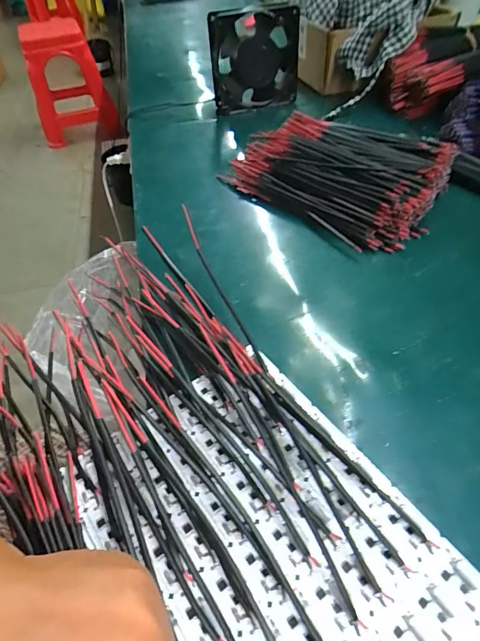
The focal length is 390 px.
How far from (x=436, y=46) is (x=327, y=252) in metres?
0.37

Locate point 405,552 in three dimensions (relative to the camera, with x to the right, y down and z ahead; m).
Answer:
(0.093, 0.131, 0.221)

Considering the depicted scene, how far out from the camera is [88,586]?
0.16 metres

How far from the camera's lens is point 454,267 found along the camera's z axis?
1.185ft

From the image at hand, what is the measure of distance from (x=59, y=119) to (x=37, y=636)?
2.24 metres

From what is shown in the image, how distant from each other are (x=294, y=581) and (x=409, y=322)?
0.689 feet

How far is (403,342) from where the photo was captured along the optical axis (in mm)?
311

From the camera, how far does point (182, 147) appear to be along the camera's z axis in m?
0.51

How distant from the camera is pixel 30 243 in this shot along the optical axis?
1561 millimetres

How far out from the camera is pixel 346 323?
327 millimetres

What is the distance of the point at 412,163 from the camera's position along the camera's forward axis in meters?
0.42

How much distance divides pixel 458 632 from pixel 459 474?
0.08 metres

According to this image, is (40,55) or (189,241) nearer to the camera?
(189,241)

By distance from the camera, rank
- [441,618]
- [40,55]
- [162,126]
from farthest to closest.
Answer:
1. [40,55]
2. [162,126]
3. [441,618]

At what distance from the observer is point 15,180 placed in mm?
1698

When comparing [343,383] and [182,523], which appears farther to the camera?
[343,383]

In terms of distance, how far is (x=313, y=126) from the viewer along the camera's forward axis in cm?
46.3

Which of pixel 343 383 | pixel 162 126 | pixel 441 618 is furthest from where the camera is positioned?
pixel 162 126

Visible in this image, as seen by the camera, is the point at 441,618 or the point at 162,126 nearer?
the point at 441,618

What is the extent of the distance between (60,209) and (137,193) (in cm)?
132.4

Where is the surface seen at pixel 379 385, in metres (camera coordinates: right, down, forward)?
(0.103, 0.048, 0.289)

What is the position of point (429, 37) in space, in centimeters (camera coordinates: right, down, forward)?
(25.7, -38.3, 53.0)

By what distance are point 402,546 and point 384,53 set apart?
0.59 meters
